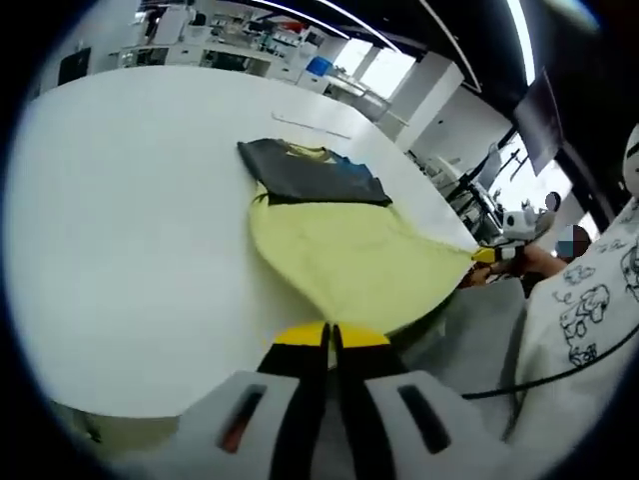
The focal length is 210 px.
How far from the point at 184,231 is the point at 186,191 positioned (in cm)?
6.9

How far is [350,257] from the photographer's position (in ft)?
0.88

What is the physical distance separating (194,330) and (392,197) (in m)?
0.52

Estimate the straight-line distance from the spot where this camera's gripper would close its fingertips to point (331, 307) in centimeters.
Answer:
8.6

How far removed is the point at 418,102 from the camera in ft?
11.38

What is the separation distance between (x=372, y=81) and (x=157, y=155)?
6603mm

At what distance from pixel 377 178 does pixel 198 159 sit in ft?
1.35

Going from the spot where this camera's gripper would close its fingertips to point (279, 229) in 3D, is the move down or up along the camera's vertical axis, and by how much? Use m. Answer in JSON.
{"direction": "up", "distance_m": 0.057}

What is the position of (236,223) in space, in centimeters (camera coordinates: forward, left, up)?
(24.7, 11.6, 1.4)

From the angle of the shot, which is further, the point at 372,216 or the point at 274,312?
the point at 372,216

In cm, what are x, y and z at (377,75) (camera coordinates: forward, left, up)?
(475.9, -145.3, 467.6)

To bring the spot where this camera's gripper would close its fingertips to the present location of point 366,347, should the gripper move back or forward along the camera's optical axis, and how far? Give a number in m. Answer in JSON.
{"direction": "back", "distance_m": 0.038}

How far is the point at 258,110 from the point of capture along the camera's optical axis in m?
0.51

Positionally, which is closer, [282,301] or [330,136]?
[282,301]

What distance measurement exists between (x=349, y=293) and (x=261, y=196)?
7.04 inches

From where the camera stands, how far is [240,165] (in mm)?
319

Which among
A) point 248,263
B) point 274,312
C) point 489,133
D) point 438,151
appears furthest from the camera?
point 438,151

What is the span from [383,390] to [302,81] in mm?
2731

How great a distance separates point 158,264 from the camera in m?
0.16

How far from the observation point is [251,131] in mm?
412

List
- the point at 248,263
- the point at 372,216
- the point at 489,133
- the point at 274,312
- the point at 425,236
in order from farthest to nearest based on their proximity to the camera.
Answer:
the point at 489,133
the point at 425,236
the point at 372,216
the point at 248,263
the point at 274,312

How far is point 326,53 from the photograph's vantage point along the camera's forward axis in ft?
16.77

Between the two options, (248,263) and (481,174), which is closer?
(248,263)

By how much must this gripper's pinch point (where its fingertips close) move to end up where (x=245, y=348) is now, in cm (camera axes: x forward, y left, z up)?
(3.9, 7.5, -5.4)

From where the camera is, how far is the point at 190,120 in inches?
13.16

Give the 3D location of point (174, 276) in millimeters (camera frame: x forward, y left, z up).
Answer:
(167, 155, -42)

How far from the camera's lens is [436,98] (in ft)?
11.07
